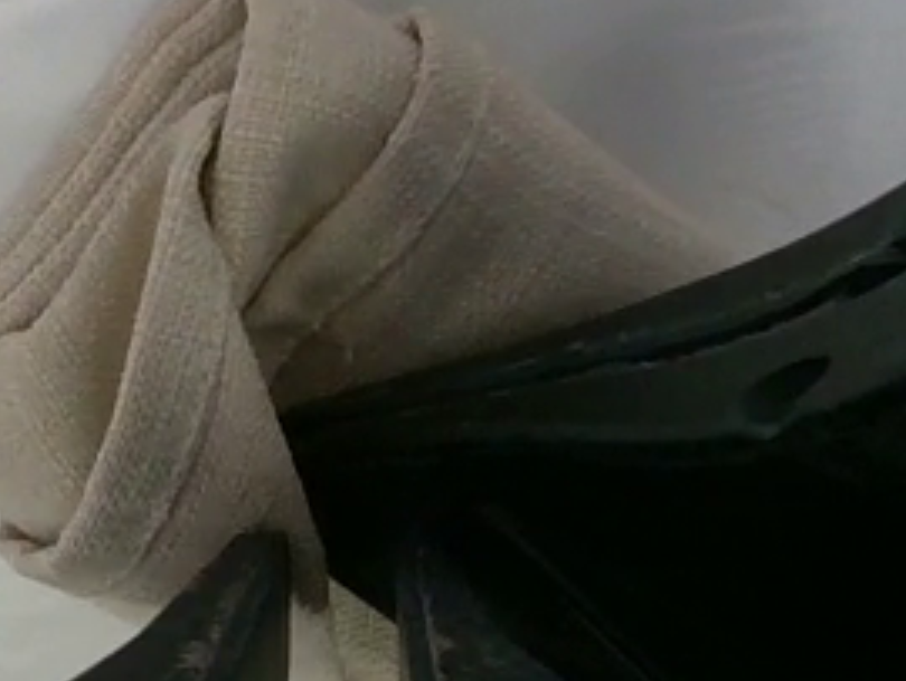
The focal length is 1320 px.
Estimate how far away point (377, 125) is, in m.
0.142
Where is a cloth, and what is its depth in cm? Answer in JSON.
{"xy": [303, 199], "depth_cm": 14.2}
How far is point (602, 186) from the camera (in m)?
0.156
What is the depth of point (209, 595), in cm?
12.1
